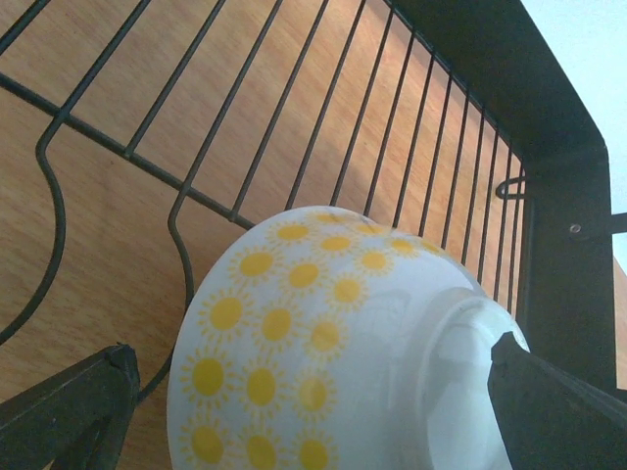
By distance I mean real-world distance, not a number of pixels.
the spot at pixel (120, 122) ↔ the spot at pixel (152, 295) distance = 59 millimeters.
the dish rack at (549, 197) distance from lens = 262 millimeters.
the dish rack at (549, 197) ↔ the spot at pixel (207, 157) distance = 234 millimeters.
